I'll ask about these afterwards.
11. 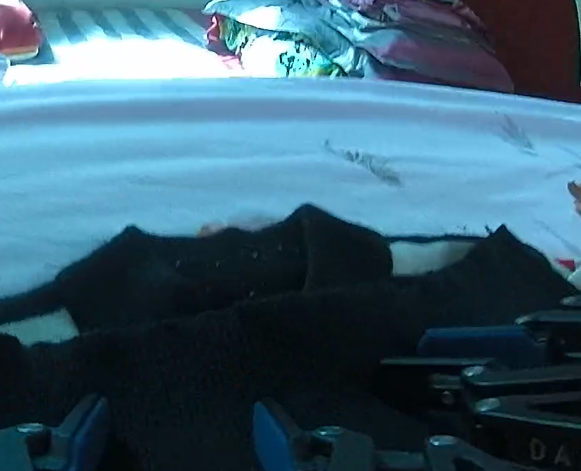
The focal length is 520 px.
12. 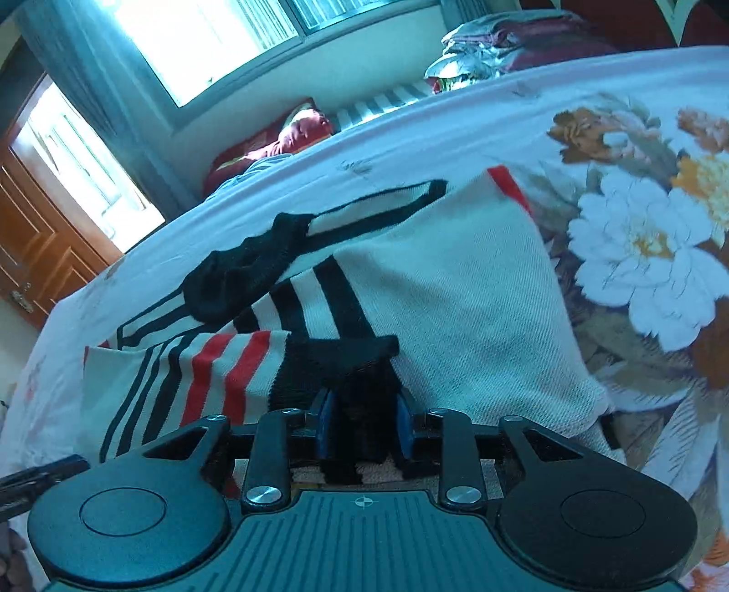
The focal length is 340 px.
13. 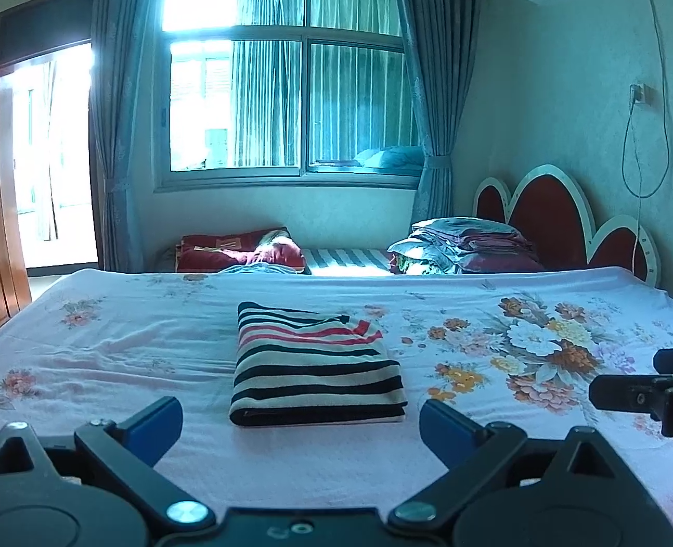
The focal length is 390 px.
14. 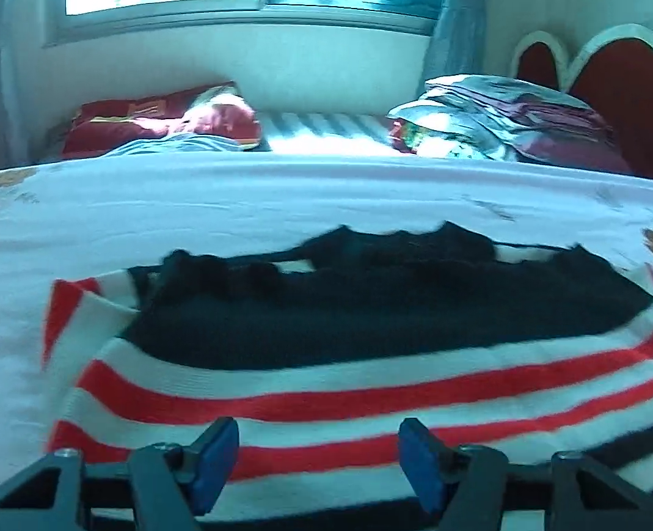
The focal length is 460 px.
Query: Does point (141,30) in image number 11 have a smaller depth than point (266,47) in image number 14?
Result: Yes.
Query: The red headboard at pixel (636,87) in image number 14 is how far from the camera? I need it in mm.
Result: 1218 mm.
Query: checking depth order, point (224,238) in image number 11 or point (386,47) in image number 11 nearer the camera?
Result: Point (224,238) in image number 11.
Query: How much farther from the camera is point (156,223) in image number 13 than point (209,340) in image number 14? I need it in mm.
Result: 1886 mm.
